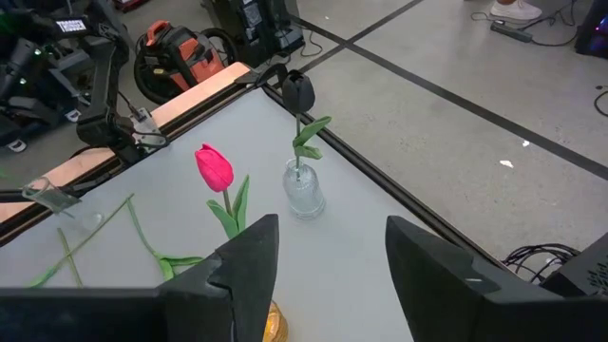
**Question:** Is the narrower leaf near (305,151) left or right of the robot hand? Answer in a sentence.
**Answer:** In the photo, the narrower leaf near (305,151) is found to the left of the gripper.

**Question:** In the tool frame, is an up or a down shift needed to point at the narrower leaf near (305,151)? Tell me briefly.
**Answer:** Go down.

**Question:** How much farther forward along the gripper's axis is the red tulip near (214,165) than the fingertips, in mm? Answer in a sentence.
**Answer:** Along the gripper's pointing direction, the red tulip near (214,165) lies ahead of the fingertips by 167 mm.

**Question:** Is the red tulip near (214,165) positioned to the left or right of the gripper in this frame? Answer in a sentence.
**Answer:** To reach the red tulip near (214,165), the hand has to go left.

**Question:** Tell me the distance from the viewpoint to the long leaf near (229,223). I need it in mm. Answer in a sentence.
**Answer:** The long leaf near (229,223) is at a depth of 305 mm.

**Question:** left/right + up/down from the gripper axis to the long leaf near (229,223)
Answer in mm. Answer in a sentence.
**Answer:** The gripper should go 86 mm to the left and 98 mm down.

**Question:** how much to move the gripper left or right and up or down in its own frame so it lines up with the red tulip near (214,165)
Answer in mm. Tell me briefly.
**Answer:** Go 94 mm to the left and 36 mm down.

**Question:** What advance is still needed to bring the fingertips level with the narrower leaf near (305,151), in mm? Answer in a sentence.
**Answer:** Ignoring sideways offset, the narrower leaf near (305,151) is ahead of the fingertips along the approach axis by 290 mm.

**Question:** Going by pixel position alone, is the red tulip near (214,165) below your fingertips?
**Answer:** No.

